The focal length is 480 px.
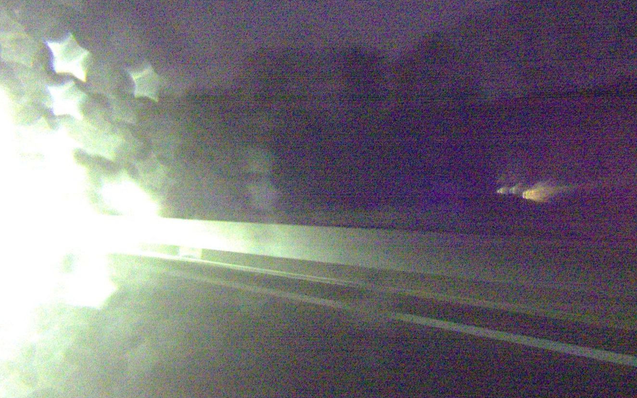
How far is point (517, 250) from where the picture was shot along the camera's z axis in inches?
248

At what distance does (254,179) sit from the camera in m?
48.5

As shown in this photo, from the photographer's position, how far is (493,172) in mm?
32744

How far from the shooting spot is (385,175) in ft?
124

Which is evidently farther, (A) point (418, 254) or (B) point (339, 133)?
(B) point (339, 133)

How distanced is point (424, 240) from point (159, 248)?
266 inches

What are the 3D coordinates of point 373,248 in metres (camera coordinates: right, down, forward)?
(0.86, 0.76, 7.63)

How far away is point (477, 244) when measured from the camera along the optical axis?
6667 mm

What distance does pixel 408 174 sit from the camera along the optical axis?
3698cm

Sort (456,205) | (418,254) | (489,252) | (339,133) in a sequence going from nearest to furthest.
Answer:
1. (489,252)
2. (418,254)
3. (456,205)
4. (339,133)

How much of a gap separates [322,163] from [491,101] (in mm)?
15832

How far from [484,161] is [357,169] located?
10585 millimetres

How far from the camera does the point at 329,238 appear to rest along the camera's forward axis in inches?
322

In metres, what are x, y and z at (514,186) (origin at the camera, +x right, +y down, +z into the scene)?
(12.79, -0.77, 32.28)

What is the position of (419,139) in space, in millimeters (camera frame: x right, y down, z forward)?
(8001, -4618, 38597)

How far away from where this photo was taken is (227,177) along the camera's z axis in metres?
52.6

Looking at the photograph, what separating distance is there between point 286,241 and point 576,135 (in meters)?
26.5

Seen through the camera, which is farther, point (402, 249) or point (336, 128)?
point (336, 128)

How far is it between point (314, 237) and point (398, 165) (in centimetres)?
3140

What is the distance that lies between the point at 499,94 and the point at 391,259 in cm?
4164

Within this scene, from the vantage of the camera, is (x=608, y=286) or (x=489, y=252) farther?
(x=489, y=252)

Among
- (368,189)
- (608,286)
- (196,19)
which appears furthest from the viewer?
(368,189)

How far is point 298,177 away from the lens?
46458 millimetres
